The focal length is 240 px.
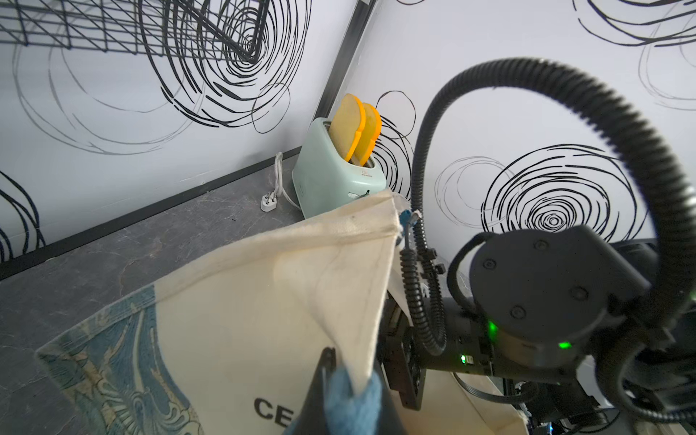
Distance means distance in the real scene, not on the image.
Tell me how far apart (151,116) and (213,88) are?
106 millimetres

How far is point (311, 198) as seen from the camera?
51.9 cm

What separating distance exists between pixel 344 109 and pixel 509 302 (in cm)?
45.5

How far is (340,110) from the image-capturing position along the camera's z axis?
0.507 meters

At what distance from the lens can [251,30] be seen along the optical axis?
406 millimetres

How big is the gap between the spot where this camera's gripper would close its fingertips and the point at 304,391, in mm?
42

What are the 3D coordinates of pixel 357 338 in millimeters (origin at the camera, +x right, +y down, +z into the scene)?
(4, 38, 82)

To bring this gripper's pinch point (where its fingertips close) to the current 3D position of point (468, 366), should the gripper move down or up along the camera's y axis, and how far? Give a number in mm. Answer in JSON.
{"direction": "down", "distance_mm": 54}

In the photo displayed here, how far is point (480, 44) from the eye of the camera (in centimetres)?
53.9

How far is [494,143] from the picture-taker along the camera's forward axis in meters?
0.602

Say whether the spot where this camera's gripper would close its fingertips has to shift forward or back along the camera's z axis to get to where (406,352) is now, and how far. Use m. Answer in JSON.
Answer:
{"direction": "forward", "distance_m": 0.093}

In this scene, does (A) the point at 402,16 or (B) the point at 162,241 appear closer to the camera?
(B) the point at 162,241

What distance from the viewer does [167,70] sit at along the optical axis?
0.336 metres

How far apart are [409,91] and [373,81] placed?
10.2cm

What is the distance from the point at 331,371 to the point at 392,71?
2.313ft

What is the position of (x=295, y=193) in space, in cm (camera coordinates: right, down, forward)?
(-12.2, -6.1, 59.3)

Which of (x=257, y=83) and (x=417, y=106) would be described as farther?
(x=417, y=106)

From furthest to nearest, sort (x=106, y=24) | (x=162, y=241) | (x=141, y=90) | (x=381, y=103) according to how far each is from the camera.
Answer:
(x=381, y=103), (x=162, y=241), (x=141, y=90), (x=106, y=24)

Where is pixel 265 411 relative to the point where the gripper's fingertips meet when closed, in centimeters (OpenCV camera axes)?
(-4.3, 4.5, 3.4)

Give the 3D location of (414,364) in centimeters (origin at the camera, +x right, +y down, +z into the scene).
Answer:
(5.6, 11.0, 19.8)

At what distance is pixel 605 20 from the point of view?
449 mm

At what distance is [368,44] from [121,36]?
20.95 inches

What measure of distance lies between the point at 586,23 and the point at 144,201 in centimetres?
86.4

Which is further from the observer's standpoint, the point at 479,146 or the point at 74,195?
the point at 479,146

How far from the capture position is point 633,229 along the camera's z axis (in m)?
0.555

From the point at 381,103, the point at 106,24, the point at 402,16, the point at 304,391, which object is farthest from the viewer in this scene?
the point at 381,103

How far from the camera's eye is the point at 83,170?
32.2cm
